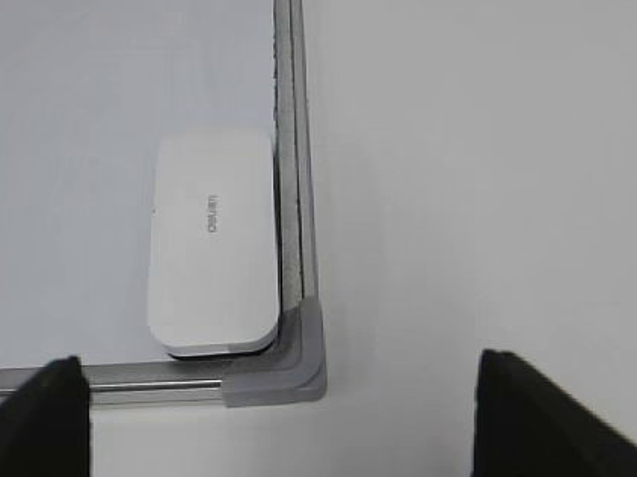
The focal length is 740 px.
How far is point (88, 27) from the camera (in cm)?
49.7
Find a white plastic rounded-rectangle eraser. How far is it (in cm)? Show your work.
Pixel: (213, 276)
Edge pixels: (151, 244), (276, 244)
Size in the image = 276 - 151 = 125 px
Physical size ≈ 6.0 cm
Distance = focal length * physical size / size in the image = 740 * 6.0 / 125 = 35.5 cm
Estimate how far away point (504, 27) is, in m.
0.480
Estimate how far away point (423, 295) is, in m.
0.370
